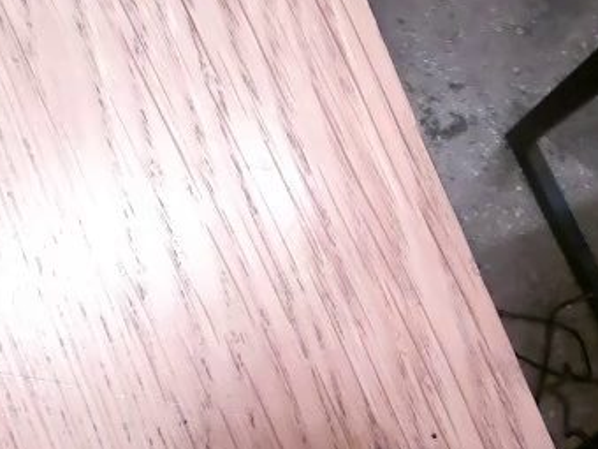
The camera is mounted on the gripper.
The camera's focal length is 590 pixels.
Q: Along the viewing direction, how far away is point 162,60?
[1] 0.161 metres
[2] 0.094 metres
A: [2]
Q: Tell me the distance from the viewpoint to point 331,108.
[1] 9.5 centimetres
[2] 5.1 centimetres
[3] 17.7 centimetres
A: [1]
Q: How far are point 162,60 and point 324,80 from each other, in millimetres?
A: 25 millimetres
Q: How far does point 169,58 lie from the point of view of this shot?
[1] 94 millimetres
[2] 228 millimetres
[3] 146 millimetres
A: [1]
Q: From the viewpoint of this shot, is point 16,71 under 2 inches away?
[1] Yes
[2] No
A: [2]
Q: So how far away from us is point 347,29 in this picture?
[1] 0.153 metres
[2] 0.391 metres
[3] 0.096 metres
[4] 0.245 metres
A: [3]
